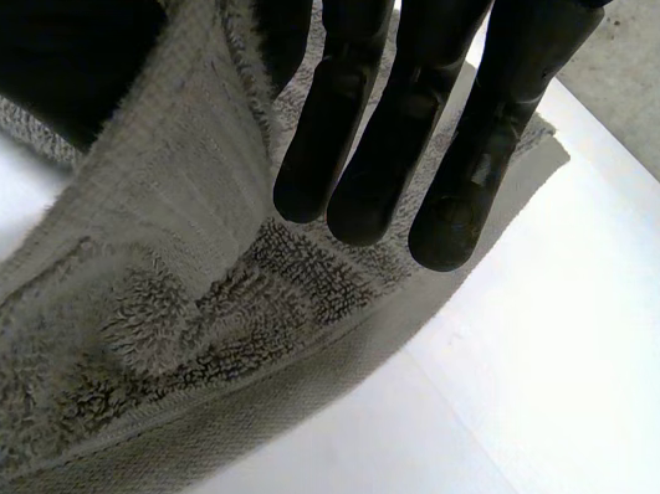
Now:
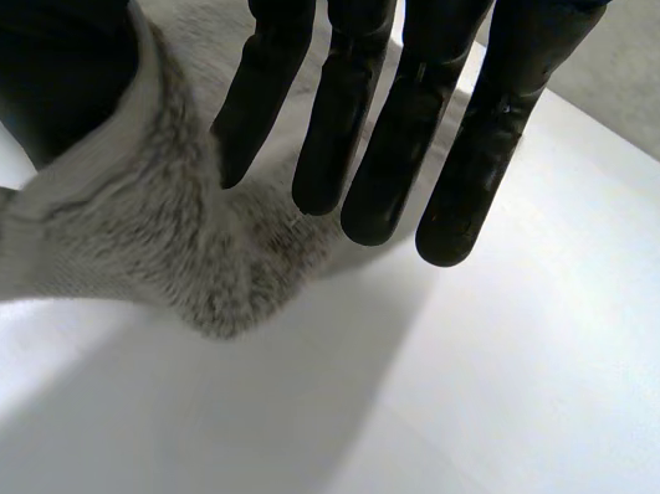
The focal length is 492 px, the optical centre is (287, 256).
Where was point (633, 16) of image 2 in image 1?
out of view
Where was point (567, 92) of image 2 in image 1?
out of view
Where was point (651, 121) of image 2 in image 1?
out of view
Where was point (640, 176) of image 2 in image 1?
out of view
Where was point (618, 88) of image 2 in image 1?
out of view
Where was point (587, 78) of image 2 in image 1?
out of view
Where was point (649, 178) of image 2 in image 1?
out of view
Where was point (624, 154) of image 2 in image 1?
out of view
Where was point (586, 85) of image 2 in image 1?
out of view
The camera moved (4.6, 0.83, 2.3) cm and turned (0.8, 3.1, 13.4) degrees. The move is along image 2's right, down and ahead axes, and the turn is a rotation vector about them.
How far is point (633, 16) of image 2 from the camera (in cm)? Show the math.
Match in image 1: out of view, so can't triangulate
Depth by eye ≈ 49.6 cm
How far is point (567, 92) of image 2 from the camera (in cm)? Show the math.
Match in image 1: out of view, so can't triangulate
Depth by eye ≈ 55.6 cm
